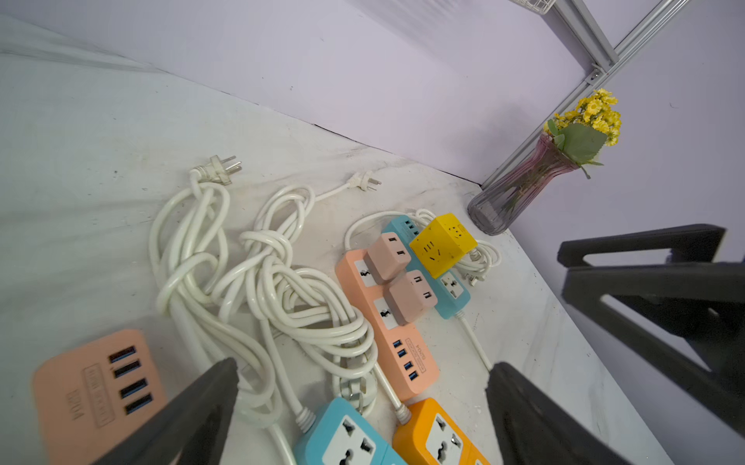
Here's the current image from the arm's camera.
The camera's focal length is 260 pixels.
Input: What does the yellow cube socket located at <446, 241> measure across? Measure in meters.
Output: 0.078
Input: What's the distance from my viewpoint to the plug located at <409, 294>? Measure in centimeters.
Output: 29.0
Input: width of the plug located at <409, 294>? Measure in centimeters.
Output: 4.9
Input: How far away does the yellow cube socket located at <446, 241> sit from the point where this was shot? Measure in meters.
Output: 0.360
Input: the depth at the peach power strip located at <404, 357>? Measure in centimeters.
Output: 27.4
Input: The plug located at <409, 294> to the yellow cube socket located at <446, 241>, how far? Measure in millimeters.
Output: 107
